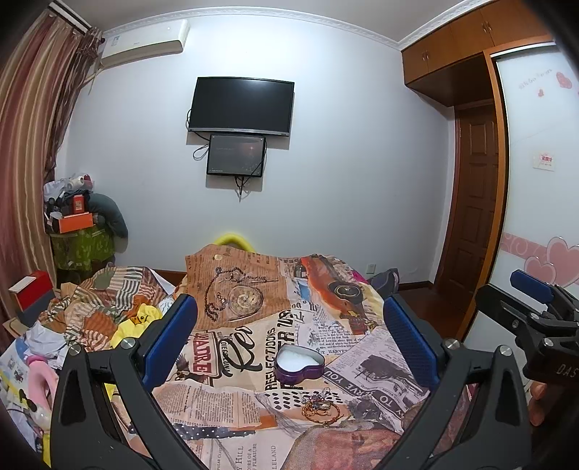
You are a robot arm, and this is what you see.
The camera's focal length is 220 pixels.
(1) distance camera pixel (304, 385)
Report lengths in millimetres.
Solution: approx. 341 millimetres
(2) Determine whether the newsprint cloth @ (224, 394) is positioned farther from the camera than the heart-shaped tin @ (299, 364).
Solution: no
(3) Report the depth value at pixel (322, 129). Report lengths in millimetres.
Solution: approx. 1550 millimetres
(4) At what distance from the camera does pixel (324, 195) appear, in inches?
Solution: approx. 66 inches
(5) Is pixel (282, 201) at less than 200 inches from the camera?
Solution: yes
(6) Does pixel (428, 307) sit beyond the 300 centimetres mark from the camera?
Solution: no
